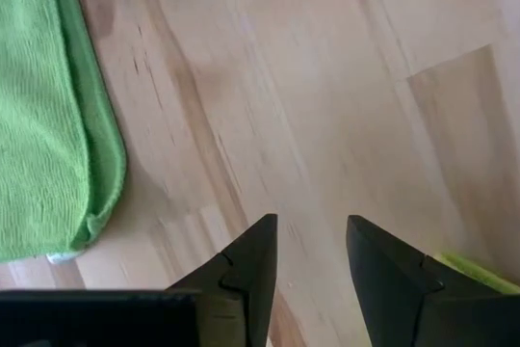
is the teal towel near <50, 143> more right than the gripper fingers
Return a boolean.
False

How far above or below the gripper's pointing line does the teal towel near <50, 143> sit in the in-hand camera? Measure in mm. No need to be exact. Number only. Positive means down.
-18

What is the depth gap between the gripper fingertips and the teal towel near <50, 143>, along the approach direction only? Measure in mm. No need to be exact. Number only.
55

